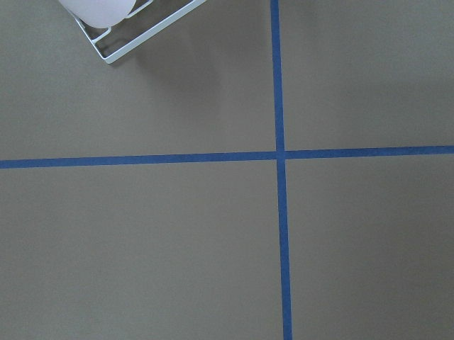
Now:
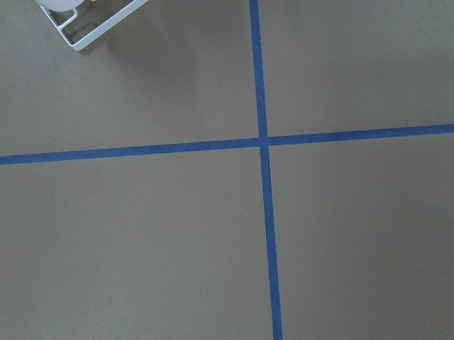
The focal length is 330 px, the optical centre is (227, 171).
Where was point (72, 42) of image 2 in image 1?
[103, 56]
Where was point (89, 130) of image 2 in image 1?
[115, 138]
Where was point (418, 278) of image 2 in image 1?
[425, 291]
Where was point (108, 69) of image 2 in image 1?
[136, 82]
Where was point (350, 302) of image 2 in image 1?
[358, 312]
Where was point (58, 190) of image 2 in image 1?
[83, 193]
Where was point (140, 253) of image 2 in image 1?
[158, 256]
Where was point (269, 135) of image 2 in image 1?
[285, 149]
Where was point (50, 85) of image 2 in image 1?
[80, 94]
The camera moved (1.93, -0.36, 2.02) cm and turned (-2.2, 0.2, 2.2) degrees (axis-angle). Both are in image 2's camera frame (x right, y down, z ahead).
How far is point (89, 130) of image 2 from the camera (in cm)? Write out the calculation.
Same point in image 1: (115, 138)
Lens distortion: small
Corrected for the turn = (115, 138) rotated by (2.2, -0.2, -2.2) degrees = (112, 129)
Parallax in x = 112 - 89 = 23 px
Pixels from centre = 112 - 227 = -115 px
Depth = (focal length * move right - pixels from centre * move ahead) / parallax = (330 * 1.93 - (-115) * 2.02) / 23 = (636.9 - (-232.3)) / 23 = 869.2 / 23 = 37.8 cm
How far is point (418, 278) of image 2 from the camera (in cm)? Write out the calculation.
Same point in image 1: (425, 291)
Lens distortion: small
Corrected for the turn = (425, 291) rotated by (2.2, -0.2, -2.2) degrees = (425, 269)
Parallax in y = 269 - 278 = -9 px, too small to triangulate
Depth by eye ~ 35.7 cm
